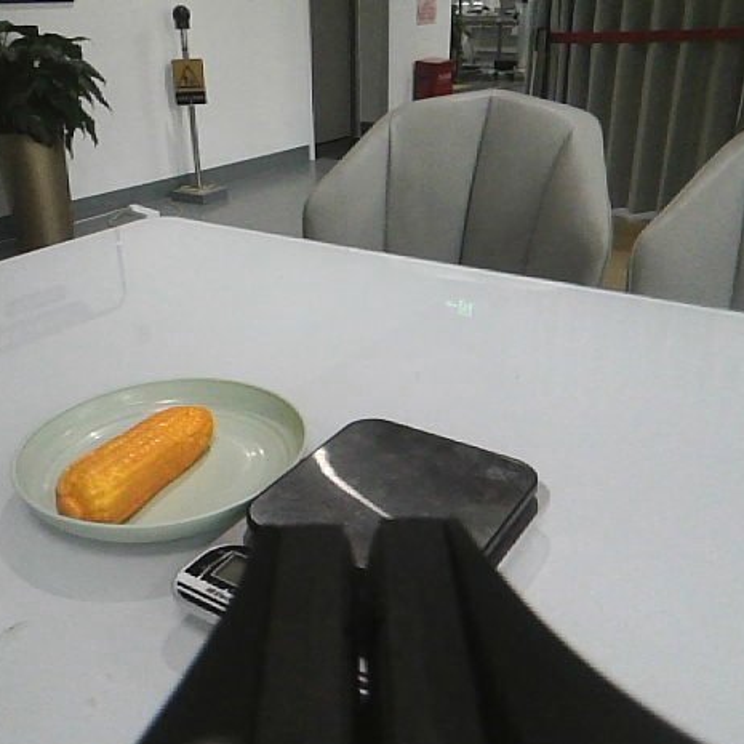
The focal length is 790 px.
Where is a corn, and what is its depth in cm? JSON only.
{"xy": [117, 476], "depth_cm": 48.3}
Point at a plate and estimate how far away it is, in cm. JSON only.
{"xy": [260, 431], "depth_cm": 58.8}
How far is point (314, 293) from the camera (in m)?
0.898
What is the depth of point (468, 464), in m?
0.489
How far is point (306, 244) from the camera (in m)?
1.079
